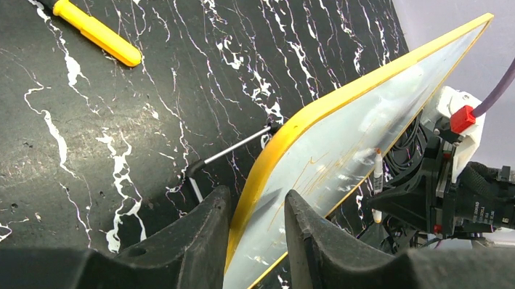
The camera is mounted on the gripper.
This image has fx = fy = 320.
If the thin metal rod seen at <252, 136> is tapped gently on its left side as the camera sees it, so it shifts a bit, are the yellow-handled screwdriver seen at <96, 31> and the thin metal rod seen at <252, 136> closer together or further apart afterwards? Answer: further apart
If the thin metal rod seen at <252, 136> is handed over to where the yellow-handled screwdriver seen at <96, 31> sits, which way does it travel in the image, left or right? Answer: left
